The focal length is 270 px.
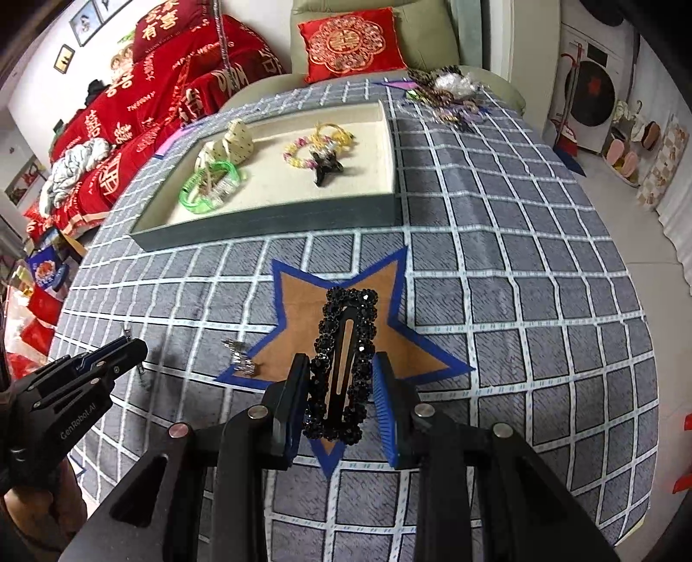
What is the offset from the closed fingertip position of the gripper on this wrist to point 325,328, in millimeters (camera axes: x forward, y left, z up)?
(2, 8, 20)

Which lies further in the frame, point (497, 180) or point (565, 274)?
point (497, 180)

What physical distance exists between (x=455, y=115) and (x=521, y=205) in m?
0.197

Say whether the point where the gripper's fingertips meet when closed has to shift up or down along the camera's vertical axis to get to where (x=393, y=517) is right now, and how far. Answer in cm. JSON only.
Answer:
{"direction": "down", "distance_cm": 9.0}

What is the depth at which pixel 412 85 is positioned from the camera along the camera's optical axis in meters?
0.380

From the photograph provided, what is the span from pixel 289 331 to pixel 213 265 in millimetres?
106

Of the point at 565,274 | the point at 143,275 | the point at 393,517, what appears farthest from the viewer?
the point at 143,275

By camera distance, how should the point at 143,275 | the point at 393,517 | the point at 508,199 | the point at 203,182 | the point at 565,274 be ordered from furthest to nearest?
the point at 203,182, the point at 143,275, the point at 508,199, the point at 565,274, the point at 393,517

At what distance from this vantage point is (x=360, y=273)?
19.1cm

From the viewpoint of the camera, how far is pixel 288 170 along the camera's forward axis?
26.9cm

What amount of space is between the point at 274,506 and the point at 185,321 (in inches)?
6.28

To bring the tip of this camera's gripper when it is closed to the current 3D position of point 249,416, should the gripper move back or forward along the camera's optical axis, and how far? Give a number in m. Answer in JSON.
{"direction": "back", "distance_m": 0.055}

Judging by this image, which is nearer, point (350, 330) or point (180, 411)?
point (350, 330)

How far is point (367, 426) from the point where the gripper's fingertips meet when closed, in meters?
0.044

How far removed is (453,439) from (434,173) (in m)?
0.244

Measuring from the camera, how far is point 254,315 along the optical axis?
0.622ft

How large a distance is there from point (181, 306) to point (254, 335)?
8.6 centimetres

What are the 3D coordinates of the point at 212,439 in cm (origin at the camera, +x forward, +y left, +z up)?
(6.8, 4.0, -4.6)

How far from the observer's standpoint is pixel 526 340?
14.2 centimetres

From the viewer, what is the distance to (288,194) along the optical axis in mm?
247

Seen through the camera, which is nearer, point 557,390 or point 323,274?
point 557,390

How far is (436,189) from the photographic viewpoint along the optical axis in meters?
0.222

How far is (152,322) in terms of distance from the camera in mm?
206

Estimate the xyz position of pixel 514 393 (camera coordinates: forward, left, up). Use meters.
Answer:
(0.128, -0.107, -0.060)

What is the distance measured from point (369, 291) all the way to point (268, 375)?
87mm

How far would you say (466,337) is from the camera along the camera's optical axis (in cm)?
15.5

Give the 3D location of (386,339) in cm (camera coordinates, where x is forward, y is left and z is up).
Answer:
(16.4, -3.0, -2.7)
